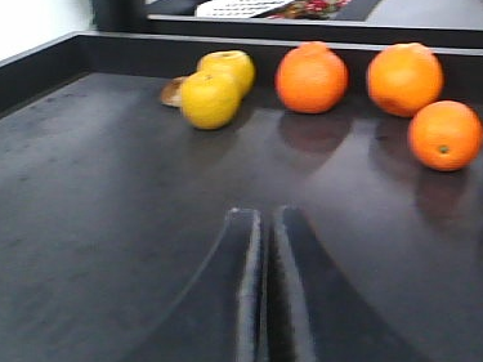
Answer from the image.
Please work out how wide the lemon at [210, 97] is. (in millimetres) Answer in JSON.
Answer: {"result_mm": 80}
